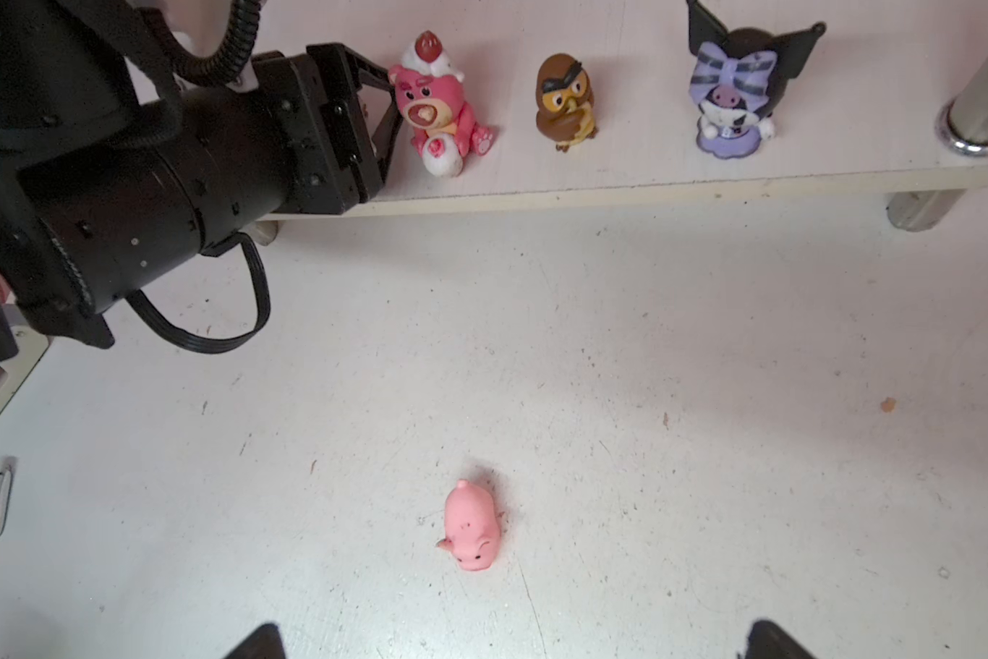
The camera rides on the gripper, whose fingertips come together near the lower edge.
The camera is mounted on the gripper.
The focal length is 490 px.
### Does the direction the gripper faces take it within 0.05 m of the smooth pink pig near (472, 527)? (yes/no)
No.

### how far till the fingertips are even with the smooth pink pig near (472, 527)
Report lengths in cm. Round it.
16 cm.

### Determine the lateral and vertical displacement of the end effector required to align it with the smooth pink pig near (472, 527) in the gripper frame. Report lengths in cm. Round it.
2 cm left; 12 cm down.

